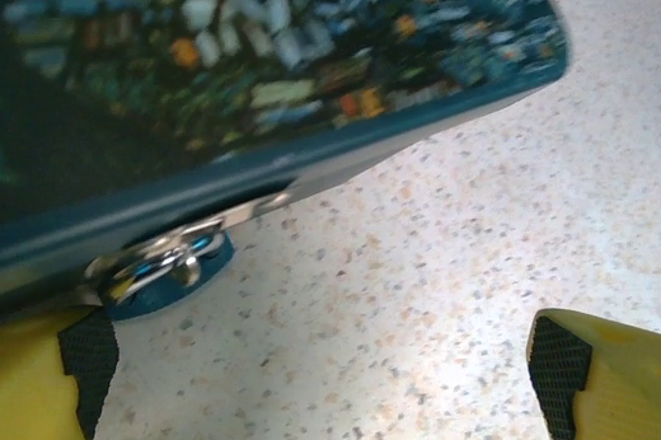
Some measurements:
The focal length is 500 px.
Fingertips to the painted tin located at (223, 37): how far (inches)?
2.4
